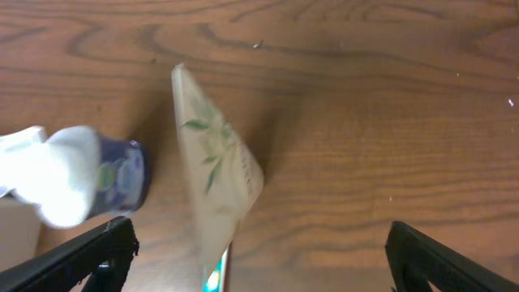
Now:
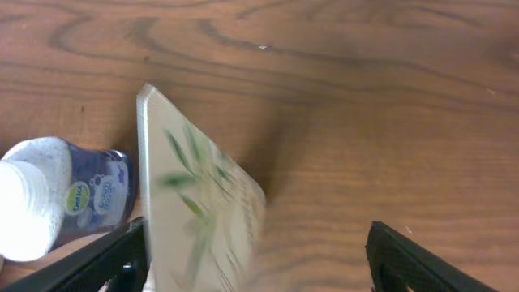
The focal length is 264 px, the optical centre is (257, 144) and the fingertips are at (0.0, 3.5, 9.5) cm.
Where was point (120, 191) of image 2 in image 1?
[137, 175]
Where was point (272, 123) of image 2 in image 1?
[266, 112]
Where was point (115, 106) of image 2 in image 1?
[127, 104]
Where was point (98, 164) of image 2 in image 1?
[120, 148]
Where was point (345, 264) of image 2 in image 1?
[335, 231]
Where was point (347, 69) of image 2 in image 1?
[330, 61]
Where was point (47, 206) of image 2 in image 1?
[84, 181]
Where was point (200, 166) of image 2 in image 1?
[210, 120]
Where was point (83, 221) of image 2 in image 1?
[110, 197]
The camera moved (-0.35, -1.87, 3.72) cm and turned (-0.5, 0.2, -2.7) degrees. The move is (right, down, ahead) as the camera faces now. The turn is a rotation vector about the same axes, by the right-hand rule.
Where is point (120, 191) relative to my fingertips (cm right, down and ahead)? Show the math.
Match in image 1: (137, 175)
Lens distortion: small
Corrected for the turn = (137, 175) rotated by (0.5, -0.2, 2.7) degrees = (135, 167)
Disparity in y = 167 - 191 = -24 px
Pixels from centre = 167 - 144 = 23 px
Depth = (focal length * move down - pixels from centre * move ahead) / disparity = (264 * (-1.87) - 23 * 3.72) / (-24) = (-493.68 - 85.56) / (-24) = -579.24 / (-24) = 24.1 cm
Right of the camera = (x - centre x) * depth / focal length = (120 - 257) * 24.1 / 264 = -12.5 cm
Down from the camera = (y - centre y) * depth / focal length = (191 - 144) * 24.1 / 264 = 4.3 cm
From the fingertips = (right, down, depth) - fingertips = (-12.5, 4.3, 24.1) - (0.0, 3.5, 9.5) = (-12.5, 0.8, 14.6) cm
Between the fingers? no
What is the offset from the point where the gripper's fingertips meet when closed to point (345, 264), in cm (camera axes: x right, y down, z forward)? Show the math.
Match in image 1: (335, 231)
Lens distortion: small
Corrected for the turn = (335, 231) rotated by (0.5, -0.2, 2.7) degrees = (330, 232)
Disparity in y = 232 - 264 = -32 px
Pixels from centre = 232 - 144 = 88 px
Depth = (focal length * move down - pixels from centre * move ahead) / disparity = (264 * (-1.87) - 88 * 3.72) / (-32) = (-493.68 - 327.36) / (-32) = -821.04 / (-32) = 25.7 cm
Right of the camera = (x - centre x) * depth / focal length = (345 - 257) * 25.7 / 264 = 8.6 cm
Down from the camera = (y - centre y) * depth / focal length = (264 - 144) * 25.7 / 264 = 11.7 cm
From the fingertips = (right, down, depth) - fingertips = (8.6, 11.7, 25.7) - (0.0, 3.5, 9.5) = (8.6, 8.2, 16.2) cm
Between the fingers? no
